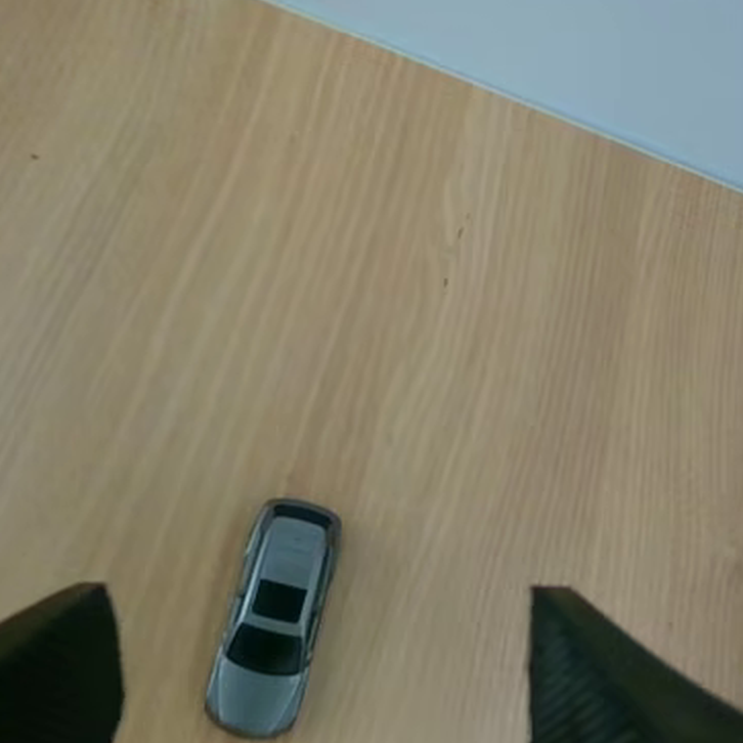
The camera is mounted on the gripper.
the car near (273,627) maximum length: 6.6cm
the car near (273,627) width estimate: 2.5cm
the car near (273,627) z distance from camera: 21.8cm
